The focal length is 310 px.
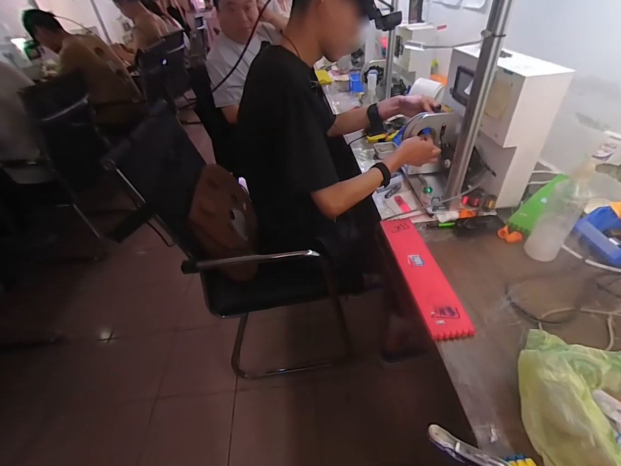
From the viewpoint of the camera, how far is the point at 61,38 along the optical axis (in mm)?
1834

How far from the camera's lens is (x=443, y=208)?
82.9cm

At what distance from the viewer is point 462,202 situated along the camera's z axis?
83.3 cm

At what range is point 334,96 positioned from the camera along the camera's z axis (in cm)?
182.1

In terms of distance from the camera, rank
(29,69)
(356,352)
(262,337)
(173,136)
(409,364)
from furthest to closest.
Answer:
(29,69) → (262,337) → (356,352) → (409,364) → (173,136)

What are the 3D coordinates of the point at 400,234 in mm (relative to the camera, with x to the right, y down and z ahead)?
(224, 3, 769)

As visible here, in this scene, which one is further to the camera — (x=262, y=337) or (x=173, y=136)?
(x=262, y=337)

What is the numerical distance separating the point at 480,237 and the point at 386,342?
2.029 ft

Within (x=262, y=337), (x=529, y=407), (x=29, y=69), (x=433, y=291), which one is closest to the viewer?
(x=529, y=407)

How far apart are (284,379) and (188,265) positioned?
704mm

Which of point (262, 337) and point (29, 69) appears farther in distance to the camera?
point (29, 69)

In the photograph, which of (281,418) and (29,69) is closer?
(281,418)

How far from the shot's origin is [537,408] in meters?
0.420

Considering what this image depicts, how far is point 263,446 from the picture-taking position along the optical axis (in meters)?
1.099

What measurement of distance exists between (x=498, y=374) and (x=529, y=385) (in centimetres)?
7.8

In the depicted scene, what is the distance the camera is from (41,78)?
6.186ft

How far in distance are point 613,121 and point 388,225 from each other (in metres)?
0.610

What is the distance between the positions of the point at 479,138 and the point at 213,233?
783mm

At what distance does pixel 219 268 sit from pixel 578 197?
2.852 feet

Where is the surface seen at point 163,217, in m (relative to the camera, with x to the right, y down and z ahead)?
(-0.345, -0.037, 0.725)

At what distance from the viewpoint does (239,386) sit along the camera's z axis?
4.066 feet

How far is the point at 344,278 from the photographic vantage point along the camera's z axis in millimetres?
999

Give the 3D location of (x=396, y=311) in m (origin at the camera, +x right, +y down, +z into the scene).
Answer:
(0.320, 0.294, 1.155)
